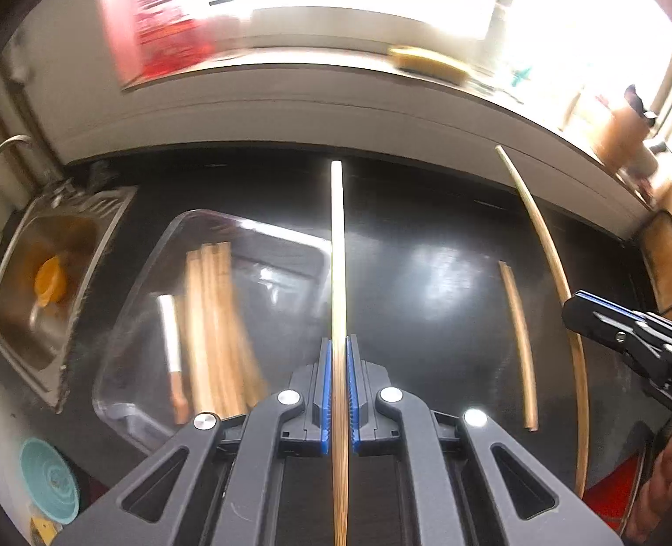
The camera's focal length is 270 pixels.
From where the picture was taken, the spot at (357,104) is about 309 millimeters away.
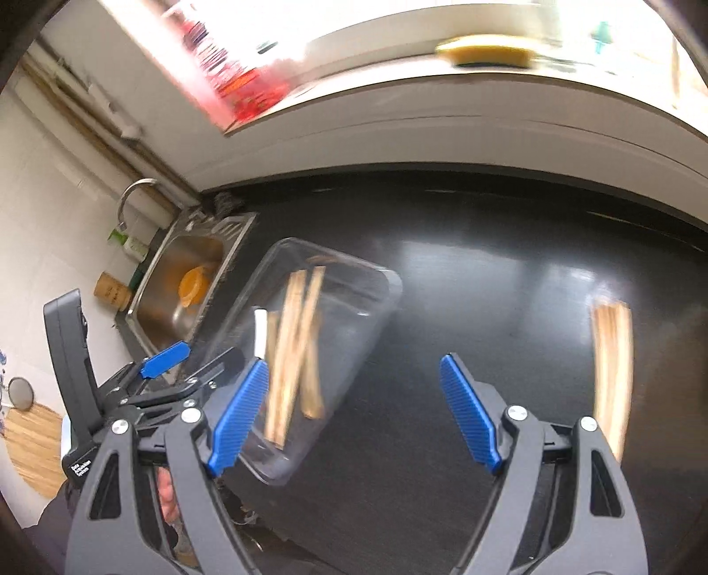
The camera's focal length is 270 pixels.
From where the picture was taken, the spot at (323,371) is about 311 millimeters away.
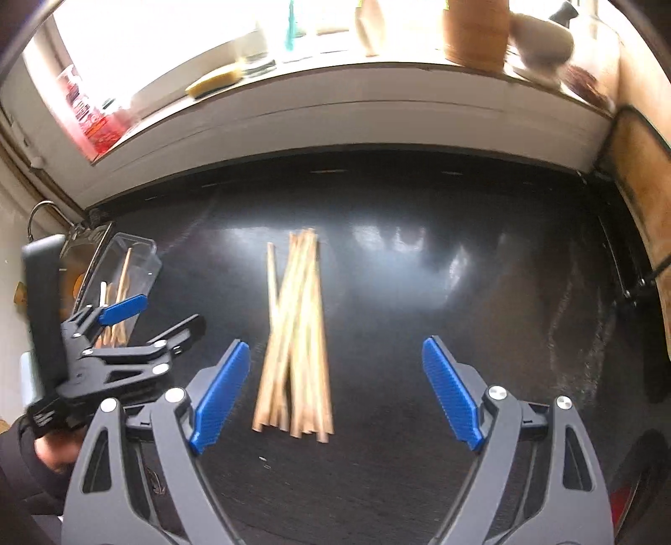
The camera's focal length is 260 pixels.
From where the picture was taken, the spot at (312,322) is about 280 millimeters away.
